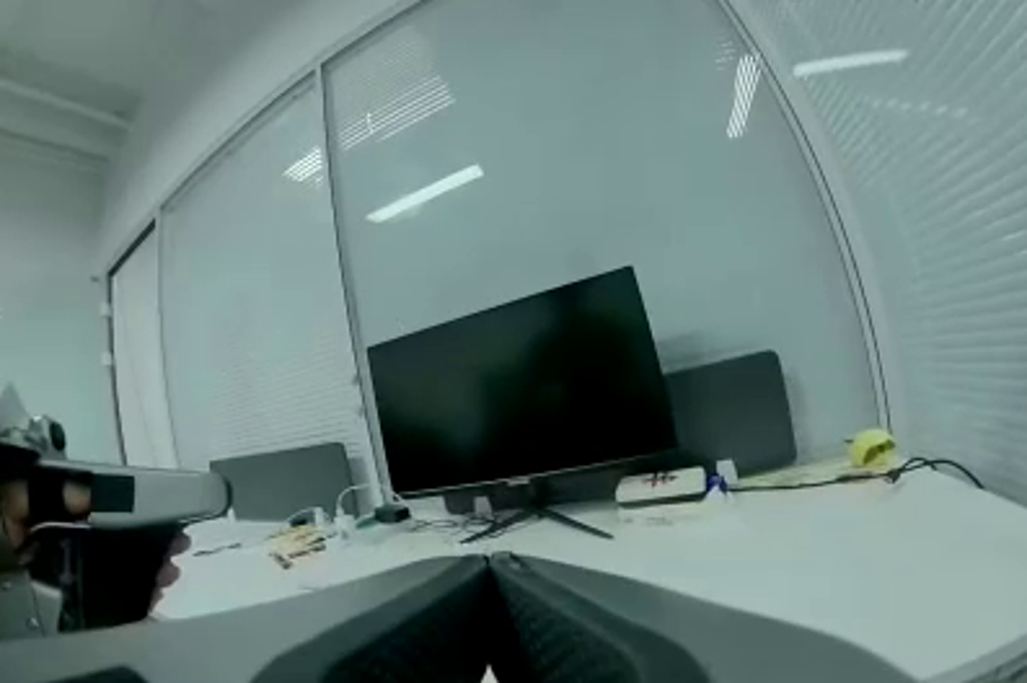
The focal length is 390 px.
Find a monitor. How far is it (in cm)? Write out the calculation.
Pixel: (549, 381)
Opposite edges: (497, 308), (538, 473)
Size in the image = sqrt((538 - 497)^2 + (473 - 308)^2) = 170 px
Actual size: about 34.3 cm
Distance from the camera = focal length * actual size / size in the image = 390 * 34.3 / 170 = 78.7 cm
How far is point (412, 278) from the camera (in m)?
1.058
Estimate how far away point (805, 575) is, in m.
0.355
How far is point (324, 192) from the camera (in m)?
1.189
